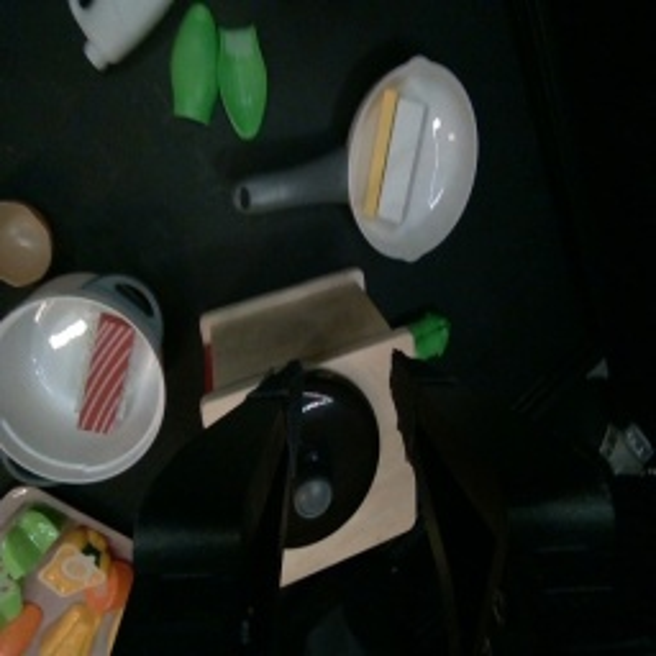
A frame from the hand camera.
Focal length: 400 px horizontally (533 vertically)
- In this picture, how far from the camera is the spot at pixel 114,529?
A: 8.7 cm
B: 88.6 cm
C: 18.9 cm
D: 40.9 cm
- D
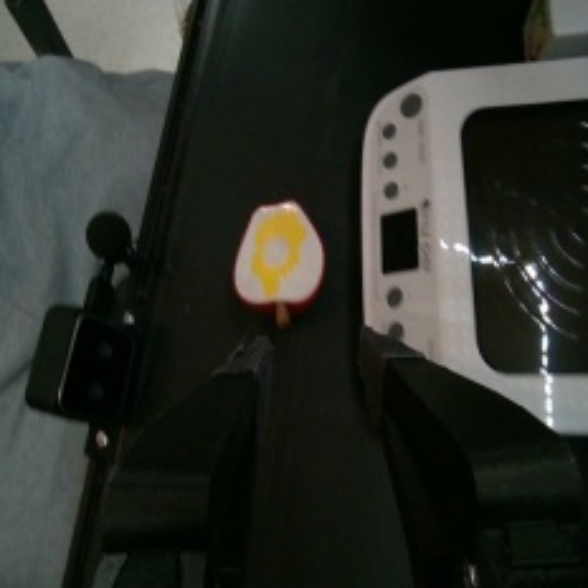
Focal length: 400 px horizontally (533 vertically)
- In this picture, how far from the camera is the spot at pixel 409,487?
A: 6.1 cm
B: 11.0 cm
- B
